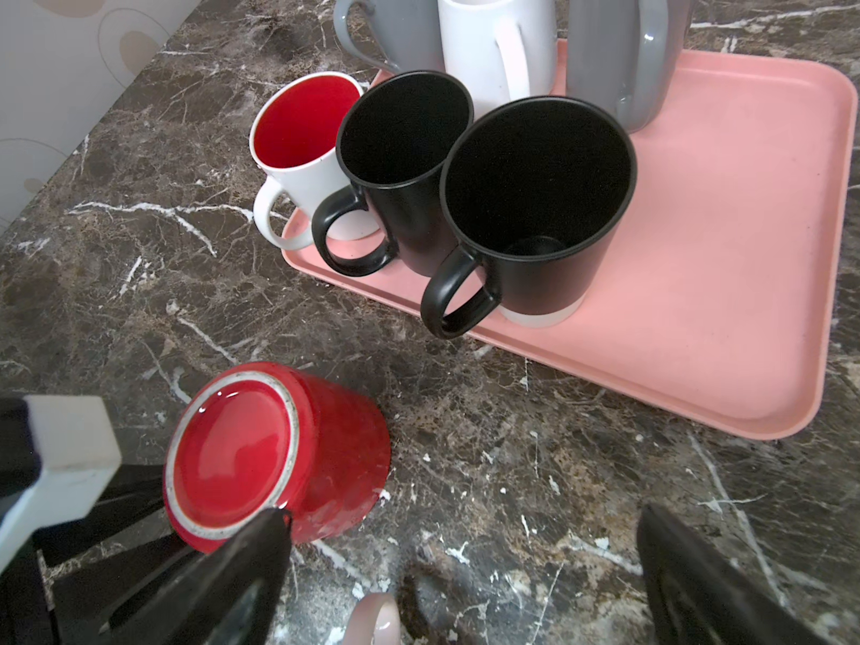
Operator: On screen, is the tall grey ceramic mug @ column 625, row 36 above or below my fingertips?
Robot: Above
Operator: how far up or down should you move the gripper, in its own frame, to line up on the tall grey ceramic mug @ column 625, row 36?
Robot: Up 13.3 centimeters
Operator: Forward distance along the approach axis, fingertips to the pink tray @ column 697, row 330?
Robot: Approx. 13.4 centimeters
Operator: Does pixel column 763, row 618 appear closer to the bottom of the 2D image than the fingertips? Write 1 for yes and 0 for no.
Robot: 1
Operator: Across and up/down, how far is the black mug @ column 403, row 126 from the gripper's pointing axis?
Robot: Left 3.5 centimeters, then up 8.7 centimeters
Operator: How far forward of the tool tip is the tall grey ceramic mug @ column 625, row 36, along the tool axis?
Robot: Approx. 20.7 centimeters
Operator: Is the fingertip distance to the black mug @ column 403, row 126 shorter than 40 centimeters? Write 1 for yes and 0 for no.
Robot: 1
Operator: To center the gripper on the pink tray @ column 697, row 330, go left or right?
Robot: Right
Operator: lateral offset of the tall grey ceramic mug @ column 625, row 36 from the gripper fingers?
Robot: Right 10.3 centimeters
